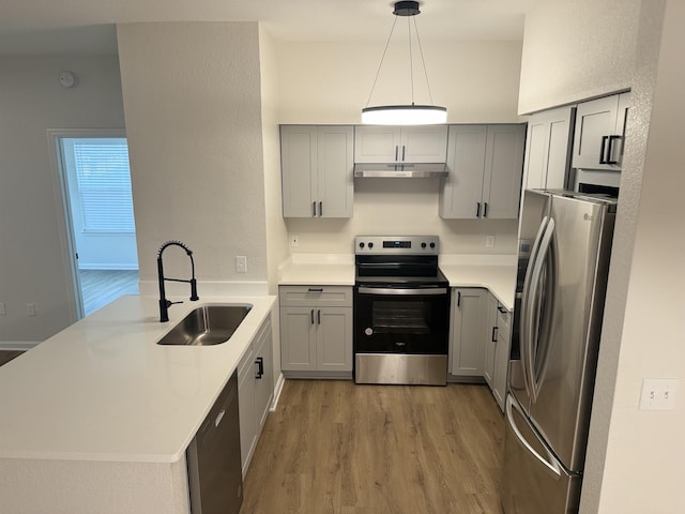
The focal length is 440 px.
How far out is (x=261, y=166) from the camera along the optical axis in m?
3.00

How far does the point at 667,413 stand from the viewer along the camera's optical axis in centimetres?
152

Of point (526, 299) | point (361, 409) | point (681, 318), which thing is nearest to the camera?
point (681, 318)

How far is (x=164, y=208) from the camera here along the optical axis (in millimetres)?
3055

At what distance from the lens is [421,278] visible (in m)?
3.63

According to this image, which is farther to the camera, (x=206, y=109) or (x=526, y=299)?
(x=206, y=109)

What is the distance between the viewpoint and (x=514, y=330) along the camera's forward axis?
2.17 metres

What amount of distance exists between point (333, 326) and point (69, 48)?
305 centimetres

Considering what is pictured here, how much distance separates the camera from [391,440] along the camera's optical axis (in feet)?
9.79

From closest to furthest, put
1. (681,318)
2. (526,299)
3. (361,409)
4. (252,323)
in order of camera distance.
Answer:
1. (681,318)
2. (526,299)
3. (252,323)
4. (361,409)

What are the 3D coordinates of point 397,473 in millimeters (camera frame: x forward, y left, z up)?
(2674, -336, -1319)

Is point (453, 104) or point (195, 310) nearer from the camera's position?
point (195, 310)

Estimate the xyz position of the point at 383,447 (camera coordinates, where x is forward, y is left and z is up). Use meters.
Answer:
(2.92, -0.27, -1.26)

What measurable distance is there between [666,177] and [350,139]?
8.48 ft

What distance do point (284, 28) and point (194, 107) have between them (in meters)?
0.85

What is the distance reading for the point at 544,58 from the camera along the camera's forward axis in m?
2.40

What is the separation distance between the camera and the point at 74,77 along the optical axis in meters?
3.79

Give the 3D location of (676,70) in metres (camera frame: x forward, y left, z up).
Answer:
(1.29, -0.98, 0.55)

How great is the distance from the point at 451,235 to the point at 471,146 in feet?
2.78

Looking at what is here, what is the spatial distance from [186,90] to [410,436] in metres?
2.77

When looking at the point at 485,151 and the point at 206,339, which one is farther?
the point at 485,151

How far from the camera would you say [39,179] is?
13.2 ft

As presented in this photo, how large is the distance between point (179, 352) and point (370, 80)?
2.65 meters
